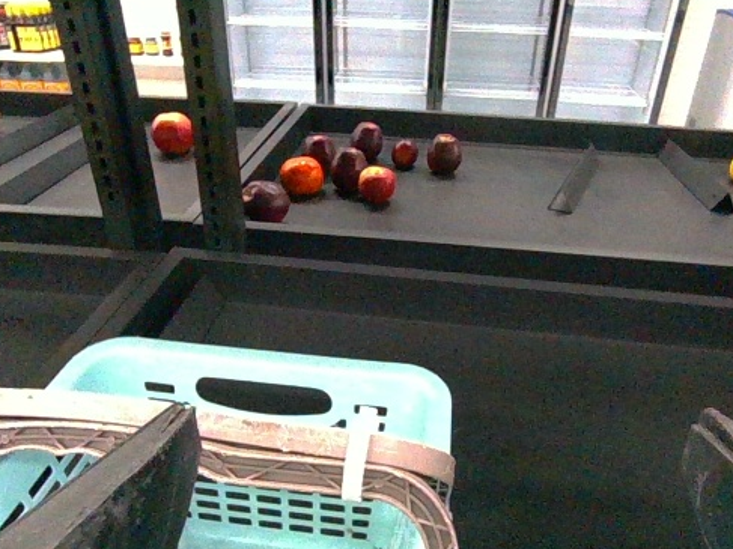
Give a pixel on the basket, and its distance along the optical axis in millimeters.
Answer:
[298,382], 454 millimeters

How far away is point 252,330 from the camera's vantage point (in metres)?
0.822

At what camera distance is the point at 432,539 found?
0.728ft

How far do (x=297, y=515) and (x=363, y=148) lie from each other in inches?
40.40

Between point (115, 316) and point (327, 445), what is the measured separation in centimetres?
56.6

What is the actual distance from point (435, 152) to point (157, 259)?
70.7cm

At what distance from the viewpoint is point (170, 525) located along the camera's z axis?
91mm

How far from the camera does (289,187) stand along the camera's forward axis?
1240 mm

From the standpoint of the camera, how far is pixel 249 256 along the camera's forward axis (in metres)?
0.869

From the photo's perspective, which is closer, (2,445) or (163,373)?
(2,445)

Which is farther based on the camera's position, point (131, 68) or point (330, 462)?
point (131, 68)

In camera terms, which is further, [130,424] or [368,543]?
[368,543]

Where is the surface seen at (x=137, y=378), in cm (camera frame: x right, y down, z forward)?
(-18.1, 8.2, 47.7)

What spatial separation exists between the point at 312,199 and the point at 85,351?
821mm

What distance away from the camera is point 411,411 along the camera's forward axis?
0.441 meters

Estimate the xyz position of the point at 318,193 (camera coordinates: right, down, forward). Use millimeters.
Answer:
(-100, -170, 1274)

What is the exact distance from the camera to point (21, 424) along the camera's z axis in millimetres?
250

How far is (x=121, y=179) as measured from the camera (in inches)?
33.21
